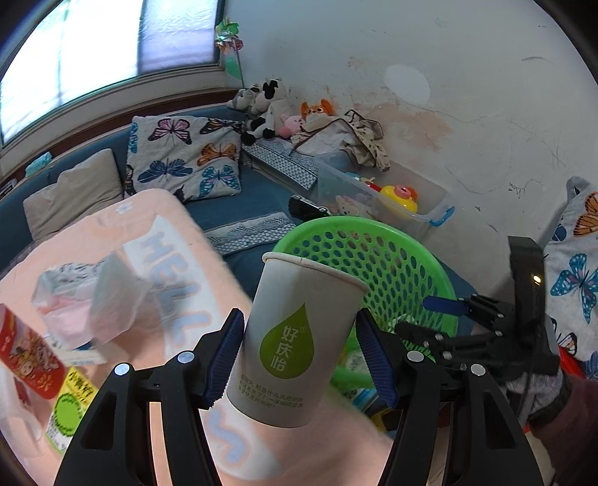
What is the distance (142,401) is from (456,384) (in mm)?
116

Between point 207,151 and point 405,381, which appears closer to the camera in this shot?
point 405,381

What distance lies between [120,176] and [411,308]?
124.0 centimetres

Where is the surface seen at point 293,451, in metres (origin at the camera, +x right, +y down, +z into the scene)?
(-0.004, 0.175, 0.149)

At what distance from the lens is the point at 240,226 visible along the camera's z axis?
2.754 feet

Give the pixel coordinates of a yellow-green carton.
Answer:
(71,408)

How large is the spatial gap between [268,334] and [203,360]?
0.104 ft

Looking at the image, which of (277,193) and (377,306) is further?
(277,193)

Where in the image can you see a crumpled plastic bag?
(89,299)

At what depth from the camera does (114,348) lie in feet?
0.606

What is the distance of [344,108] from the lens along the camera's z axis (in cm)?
86.8

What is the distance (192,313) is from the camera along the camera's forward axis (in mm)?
242

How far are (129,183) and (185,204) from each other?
0.309m

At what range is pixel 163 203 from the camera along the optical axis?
38.8 centimetres

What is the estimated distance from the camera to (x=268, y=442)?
15.4cm

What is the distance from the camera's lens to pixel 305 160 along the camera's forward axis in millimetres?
913

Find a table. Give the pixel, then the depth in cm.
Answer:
(157, 232), 33.1 cm

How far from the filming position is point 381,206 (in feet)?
2.050

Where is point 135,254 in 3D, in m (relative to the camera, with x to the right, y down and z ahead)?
(-0.251, -0.001, 0.293)

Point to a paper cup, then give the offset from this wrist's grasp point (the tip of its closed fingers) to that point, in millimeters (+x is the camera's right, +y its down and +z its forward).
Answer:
(295, 337), offset (-1, 0, -37)

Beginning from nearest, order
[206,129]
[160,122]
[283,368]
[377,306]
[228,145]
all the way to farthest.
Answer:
[283,368], [377,306], [160,122], [206,129], [228,145]

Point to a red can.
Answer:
[26,355]
